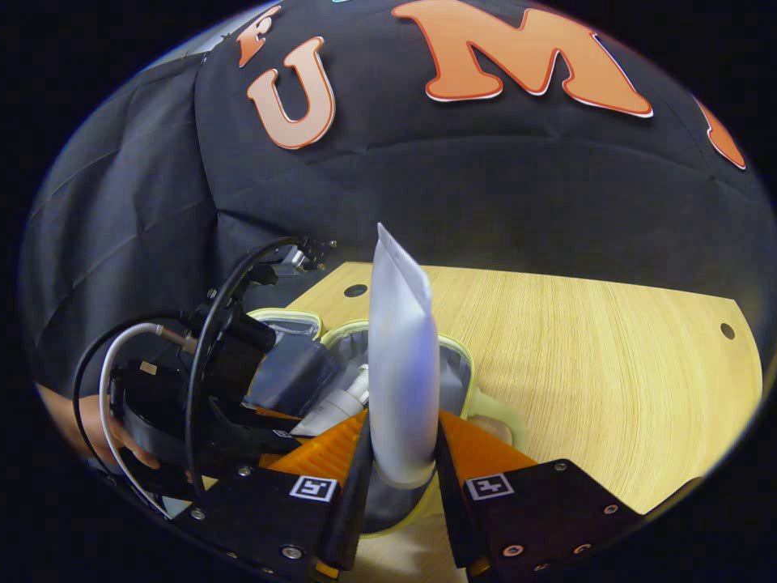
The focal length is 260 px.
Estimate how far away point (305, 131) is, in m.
0.388
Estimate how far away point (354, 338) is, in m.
0.337
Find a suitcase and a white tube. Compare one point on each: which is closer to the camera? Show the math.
Suitcase: pixel (460, 364), depth: about 27.3 cm
White tube: pixel (401, 355), depth: about 9.2 cm
Comparison: 9.2 < 27.3
Closer to the camera: white tube
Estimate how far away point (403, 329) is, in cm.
9.2
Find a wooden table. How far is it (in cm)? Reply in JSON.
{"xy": [605, 364], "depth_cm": 25.1}
